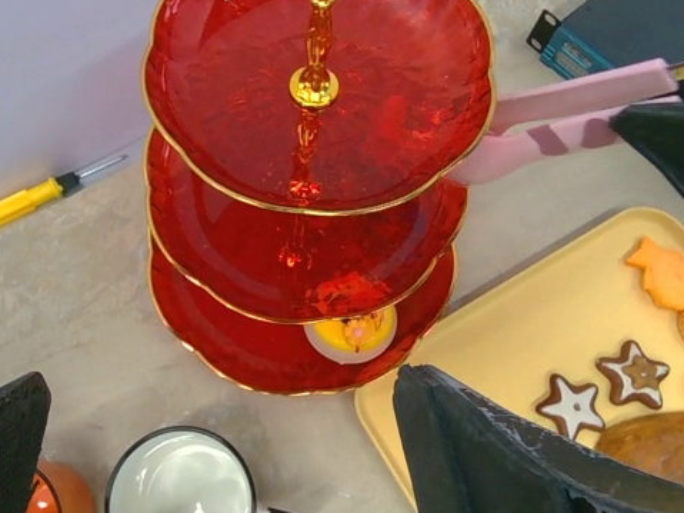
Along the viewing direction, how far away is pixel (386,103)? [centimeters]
~29.5 cm
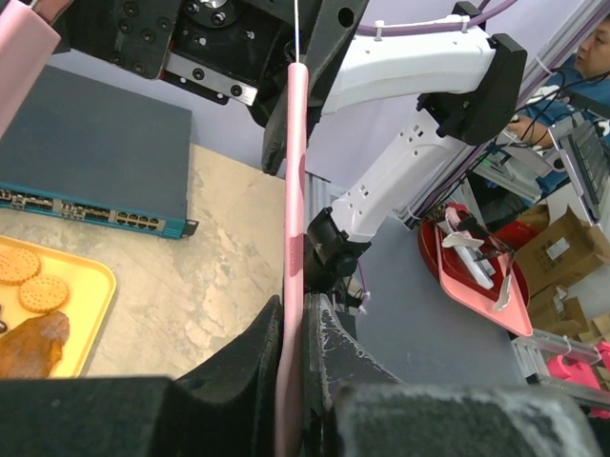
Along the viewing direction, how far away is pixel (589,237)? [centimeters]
~216.9 cm
